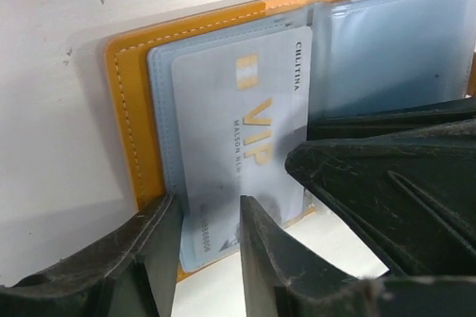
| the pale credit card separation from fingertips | 1.8in |
